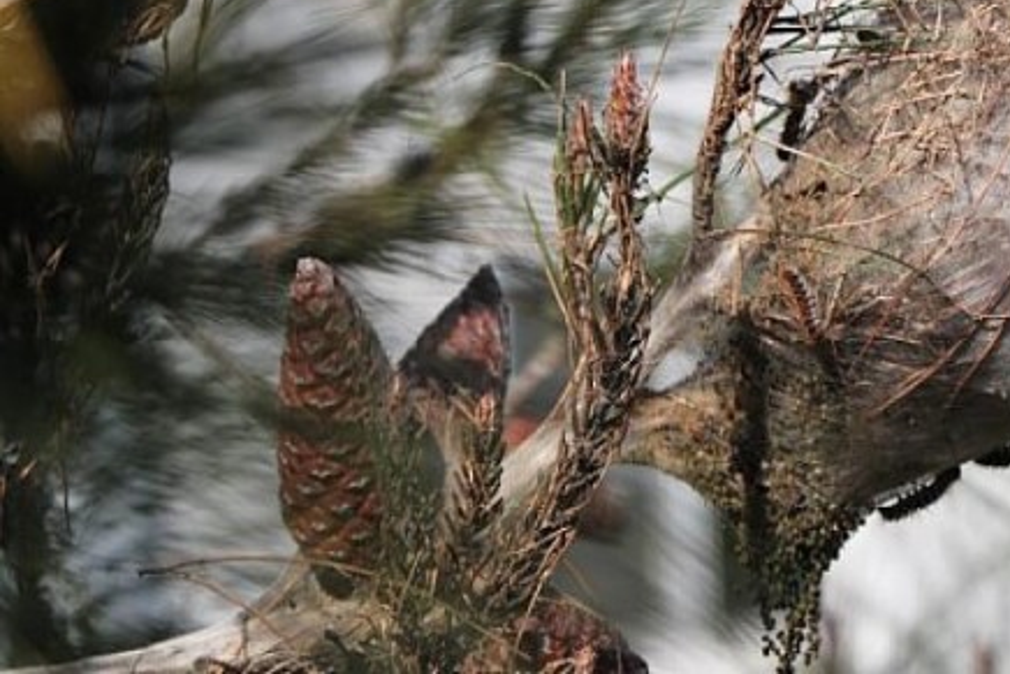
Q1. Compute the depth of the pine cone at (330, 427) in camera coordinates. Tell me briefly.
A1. Maybe 1001 mm.

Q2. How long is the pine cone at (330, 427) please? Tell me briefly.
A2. Roughly 83 mm at its longest.

